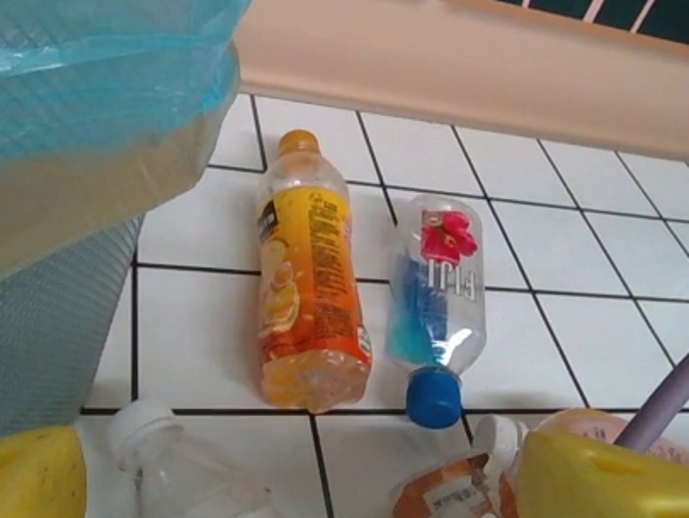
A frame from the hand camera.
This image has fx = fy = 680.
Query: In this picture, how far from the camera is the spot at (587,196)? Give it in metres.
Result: about 0.651 m
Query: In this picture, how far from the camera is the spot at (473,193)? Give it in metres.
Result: about 0.590 m
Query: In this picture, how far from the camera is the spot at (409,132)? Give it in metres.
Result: about 0.618 m
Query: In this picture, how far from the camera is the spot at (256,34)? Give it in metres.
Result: about 0.577 m
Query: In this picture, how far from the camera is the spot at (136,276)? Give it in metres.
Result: about 0.408 m
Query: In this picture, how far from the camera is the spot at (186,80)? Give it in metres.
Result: about 0.156 m
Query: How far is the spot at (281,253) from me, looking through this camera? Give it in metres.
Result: about 0.397 m
